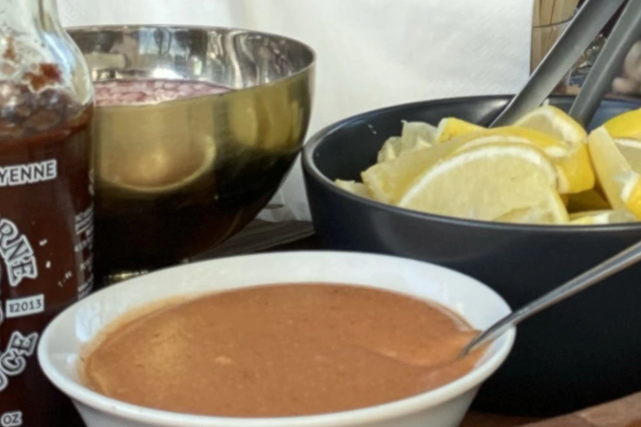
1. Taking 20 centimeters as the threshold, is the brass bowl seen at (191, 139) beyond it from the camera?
Yep
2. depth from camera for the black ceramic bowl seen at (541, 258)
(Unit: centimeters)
Approx. 51.1 centimeters
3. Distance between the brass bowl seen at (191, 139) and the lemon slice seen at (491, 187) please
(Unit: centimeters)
Approx. 9.0 centimeters
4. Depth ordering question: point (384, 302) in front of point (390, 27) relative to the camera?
Yep
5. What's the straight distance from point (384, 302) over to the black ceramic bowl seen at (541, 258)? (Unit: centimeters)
Approx. 4.5 centimeters
